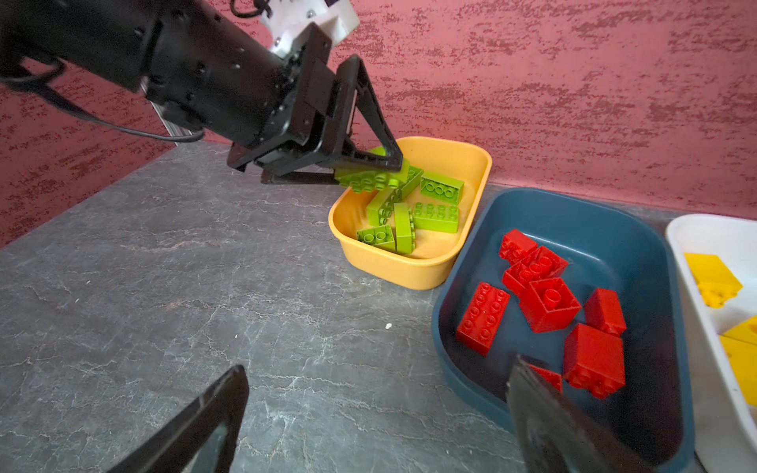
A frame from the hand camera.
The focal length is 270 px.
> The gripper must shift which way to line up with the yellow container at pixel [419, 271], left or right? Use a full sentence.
From the hand's current position, the yellow container at pixel [419, 271] is to the right.
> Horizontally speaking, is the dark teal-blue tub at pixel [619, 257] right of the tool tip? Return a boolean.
True
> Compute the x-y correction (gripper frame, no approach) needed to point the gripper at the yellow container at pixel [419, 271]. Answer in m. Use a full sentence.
In the gripper's own frame, pointing the fingers straight at the yellow container at pixel [419, 271] calls for a shift of 0.050 m right and 0.073 m down.
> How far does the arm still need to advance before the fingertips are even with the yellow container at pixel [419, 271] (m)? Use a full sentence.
Measured along the approach axis, the fingertips are short of the yellow container at pixel [419, 271] by 0.165 m.
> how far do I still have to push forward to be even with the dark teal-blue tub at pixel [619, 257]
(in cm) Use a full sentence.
The remaining forward travel before the fingers are even with the dark teal-blue tub at pixel [619, 257] is 18.5 cm.
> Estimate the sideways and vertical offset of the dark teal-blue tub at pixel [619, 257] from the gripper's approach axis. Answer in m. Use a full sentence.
To center the dark teal-blue tub at pixel [619, 257] on the tool axis, the gripper moves 0.274 m right and 0.070 m down.
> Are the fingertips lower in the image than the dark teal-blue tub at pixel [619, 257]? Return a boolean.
True.
